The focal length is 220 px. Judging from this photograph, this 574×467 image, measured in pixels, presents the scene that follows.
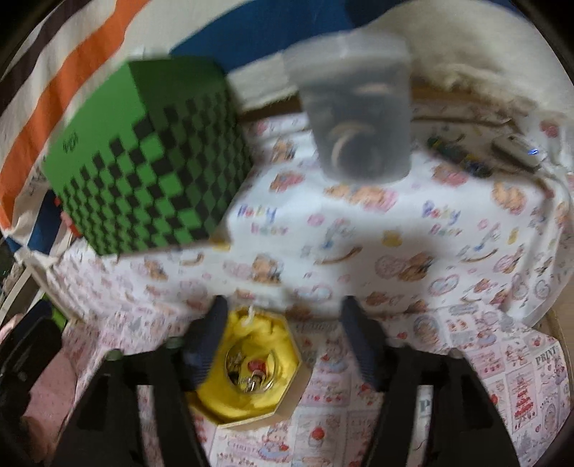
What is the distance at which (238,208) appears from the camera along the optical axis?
16.2cm

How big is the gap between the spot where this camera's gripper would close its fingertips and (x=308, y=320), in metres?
0.114

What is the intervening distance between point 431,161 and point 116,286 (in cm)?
43.5

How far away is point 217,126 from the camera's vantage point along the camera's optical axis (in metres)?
0.162

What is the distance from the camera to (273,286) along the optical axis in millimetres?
199

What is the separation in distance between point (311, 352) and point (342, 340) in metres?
0.034

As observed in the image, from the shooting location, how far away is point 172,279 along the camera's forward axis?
0.221m

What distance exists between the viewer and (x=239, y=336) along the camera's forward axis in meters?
0.208

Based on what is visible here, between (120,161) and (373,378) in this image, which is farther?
(120,161)

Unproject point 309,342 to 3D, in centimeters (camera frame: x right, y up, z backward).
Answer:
(2.4, -10.3, -21.1)

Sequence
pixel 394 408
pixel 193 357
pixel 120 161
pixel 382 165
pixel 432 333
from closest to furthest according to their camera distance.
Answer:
1. pixel 394 408
2. pixel 193 357
3. pixel 120 161
4. pixel 382 165
5. pixel 432 333

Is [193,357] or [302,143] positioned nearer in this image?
[193,357]

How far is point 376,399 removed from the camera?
0.471ft

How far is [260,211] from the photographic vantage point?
6.09 inches

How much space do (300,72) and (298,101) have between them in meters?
0.097

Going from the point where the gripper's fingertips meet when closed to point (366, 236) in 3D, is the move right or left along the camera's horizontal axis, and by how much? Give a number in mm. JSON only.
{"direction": "right", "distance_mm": 57}

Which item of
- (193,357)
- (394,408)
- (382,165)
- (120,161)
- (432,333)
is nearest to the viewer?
(394,408)

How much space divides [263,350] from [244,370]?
2.9 cm

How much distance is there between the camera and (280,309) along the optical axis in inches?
8.79

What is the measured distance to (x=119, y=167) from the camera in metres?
0.108

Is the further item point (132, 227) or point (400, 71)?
point (132, 227)

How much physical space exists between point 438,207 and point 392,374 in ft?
0.371

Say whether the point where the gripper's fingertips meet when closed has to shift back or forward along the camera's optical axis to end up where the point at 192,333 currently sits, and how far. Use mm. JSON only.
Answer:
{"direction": "back", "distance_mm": 49}

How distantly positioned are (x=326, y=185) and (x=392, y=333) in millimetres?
159

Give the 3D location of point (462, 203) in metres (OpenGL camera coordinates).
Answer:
(0.122, 0.027, -0.114)

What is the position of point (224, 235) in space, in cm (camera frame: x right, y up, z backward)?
(-4.8, 0.5, -16.7)

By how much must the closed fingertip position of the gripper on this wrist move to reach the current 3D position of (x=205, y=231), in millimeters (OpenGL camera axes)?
(-54, 44, -10)
